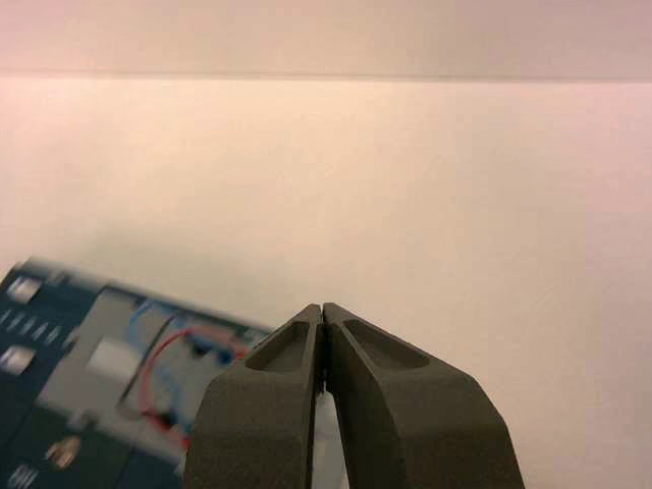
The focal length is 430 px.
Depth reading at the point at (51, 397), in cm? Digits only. 32.4
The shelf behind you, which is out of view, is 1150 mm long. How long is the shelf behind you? 1150 mm
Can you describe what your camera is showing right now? My dark gripper fingers are closed together above a pale surface, with a blurry dark blue-green board carrying a grey panel and red and blue wires at the lower left.
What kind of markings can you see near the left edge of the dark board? A row of short, light-coloured marks
